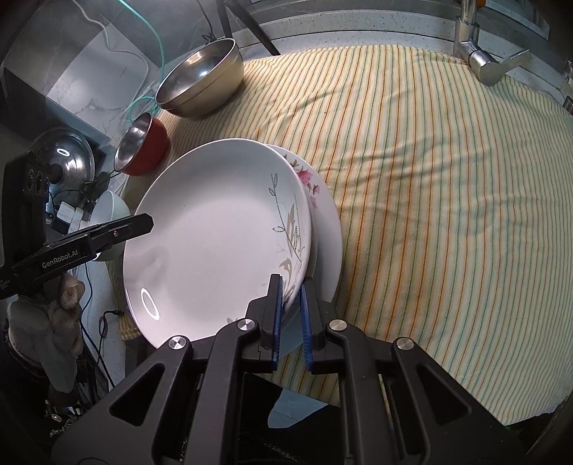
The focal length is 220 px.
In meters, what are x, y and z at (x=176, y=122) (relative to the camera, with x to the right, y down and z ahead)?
(-0.196, -0.182, 0.320)

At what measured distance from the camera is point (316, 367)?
64mm

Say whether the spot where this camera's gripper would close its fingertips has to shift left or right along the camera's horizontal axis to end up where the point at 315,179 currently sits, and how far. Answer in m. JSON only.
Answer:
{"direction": "right", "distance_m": 0.020}

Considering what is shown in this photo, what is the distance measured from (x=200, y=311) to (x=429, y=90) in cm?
32.1

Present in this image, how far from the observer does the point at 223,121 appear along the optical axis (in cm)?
26.4

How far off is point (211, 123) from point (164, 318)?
0.254 metres

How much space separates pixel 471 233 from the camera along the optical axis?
135 mm

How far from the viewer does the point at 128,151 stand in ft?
0.954

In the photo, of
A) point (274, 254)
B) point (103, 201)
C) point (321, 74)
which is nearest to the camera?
point (274, 254)

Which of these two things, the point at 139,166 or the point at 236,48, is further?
the point at 139,166

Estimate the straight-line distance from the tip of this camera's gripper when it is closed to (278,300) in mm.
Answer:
33

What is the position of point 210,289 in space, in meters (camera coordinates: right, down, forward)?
(-0.062, 0.050, 0.162)

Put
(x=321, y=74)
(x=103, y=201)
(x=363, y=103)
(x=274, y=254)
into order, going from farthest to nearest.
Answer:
1. (x=103, y=201)
2. (x=321, y=74)
3. (x=363, y=103)
4. (x=274, y=254)

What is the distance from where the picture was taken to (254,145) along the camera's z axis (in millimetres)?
158

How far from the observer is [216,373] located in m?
0.051

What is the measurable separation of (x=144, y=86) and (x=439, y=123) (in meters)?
0.765

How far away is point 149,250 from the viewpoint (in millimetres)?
182

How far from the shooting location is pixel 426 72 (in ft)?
0.598

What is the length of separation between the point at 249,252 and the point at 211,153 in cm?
9.4

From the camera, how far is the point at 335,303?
6.32 inches

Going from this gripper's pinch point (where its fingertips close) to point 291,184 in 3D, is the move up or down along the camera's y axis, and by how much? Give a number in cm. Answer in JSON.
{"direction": "up", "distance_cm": 6.4}

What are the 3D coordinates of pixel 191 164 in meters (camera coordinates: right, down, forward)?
(-0.089, -0.057, 0.184)

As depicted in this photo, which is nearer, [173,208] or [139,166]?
[173,208]

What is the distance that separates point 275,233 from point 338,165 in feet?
0.292

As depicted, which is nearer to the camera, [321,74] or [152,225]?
[152,225]

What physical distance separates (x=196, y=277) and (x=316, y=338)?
5.20 inches

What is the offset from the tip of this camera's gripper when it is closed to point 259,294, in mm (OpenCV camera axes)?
(-21, 10, 15)
